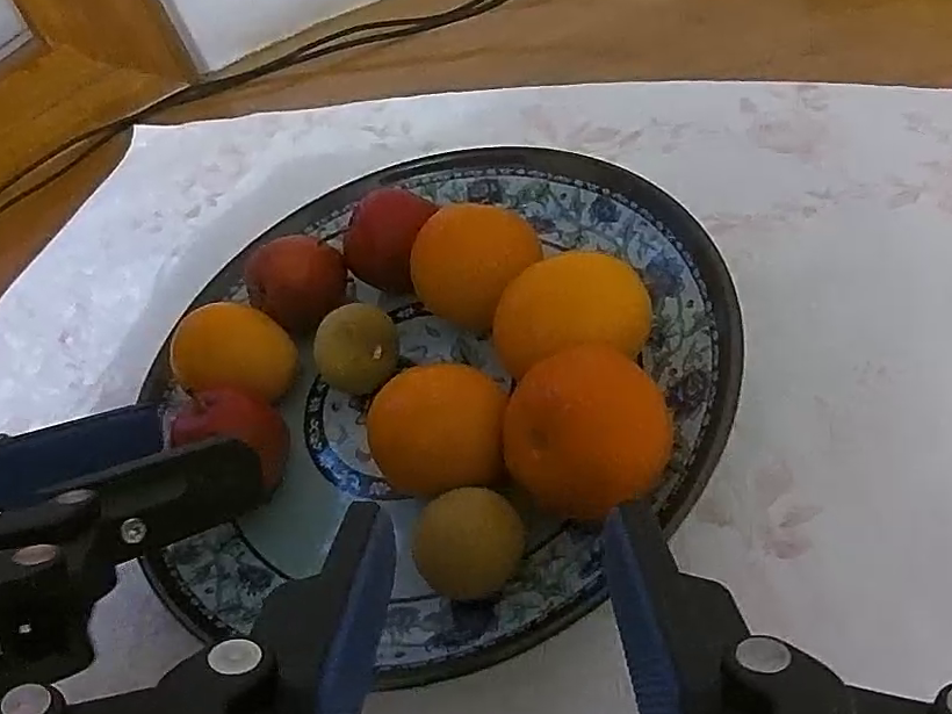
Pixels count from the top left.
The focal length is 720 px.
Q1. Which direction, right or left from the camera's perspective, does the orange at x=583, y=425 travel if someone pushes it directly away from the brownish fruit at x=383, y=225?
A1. right

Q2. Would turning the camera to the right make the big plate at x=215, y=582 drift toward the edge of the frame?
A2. yes

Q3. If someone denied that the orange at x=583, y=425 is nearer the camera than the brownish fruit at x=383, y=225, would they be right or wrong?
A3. wrong

